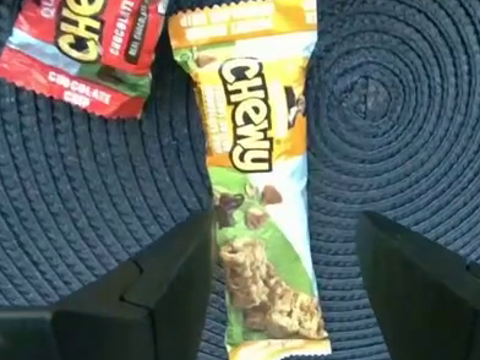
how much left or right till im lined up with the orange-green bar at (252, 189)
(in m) 0.012 m left, more or less.
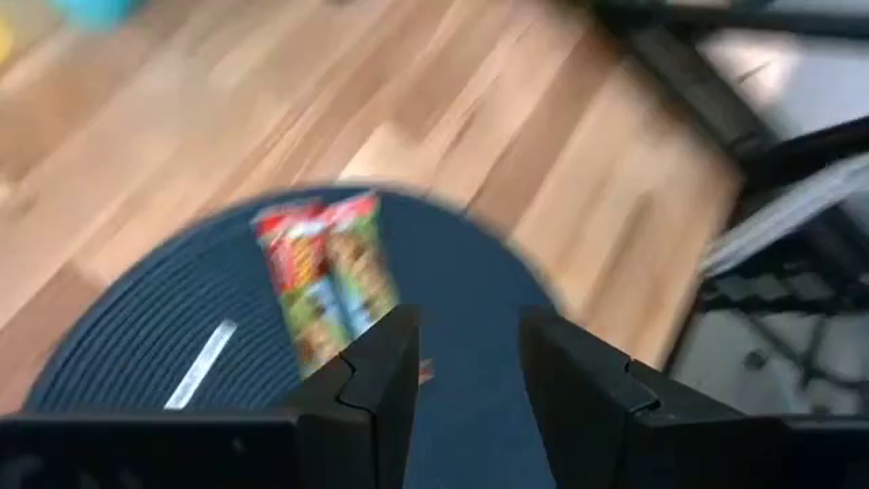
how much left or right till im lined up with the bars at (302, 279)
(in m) 0.096 m left, more or less.
